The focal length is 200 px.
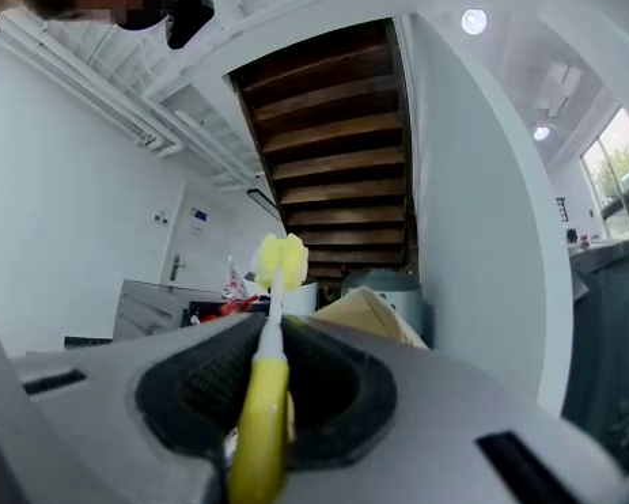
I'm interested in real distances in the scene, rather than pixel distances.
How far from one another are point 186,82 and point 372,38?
4.668 feet

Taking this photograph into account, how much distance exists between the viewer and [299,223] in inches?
83.21

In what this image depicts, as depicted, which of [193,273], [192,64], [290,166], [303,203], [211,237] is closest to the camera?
[192,64]

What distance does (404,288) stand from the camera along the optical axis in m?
1.212

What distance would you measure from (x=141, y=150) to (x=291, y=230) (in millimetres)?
1961

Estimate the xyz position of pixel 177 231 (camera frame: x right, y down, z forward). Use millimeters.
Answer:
(-1687, -210, 2178)

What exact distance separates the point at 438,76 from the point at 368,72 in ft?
1.728

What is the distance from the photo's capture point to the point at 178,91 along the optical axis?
127.6cm

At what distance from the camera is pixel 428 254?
1.712m

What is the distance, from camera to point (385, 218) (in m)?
1.863

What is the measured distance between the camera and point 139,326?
2.016ft

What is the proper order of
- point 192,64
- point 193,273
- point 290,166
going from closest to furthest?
point 192,64 < point 290,166 < point 193,273

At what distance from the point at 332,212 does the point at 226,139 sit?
1522mm

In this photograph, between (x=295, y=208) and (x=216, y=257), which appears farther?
(x=216, y=257)

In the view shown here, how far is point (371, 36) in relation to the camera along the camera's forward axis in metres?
0.928

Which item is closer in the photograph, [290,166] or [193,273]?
[290,166]

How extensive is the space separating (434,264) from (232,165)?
2.351m

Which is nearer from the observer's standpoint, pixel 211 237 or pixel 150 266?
pixel 150 266

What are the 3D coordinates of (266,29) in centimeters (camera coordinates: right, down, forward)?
(-22.1, -130.3, 76.0)

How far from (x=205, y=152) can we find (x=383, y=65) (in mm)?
2000

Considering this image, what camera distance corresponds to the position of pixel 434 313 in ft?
4.837

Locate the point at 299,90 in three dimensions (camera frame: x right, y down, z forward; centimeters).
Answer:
(-7.1, -121.3, 125.8)

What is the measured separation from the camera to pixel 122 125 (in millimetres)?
1237
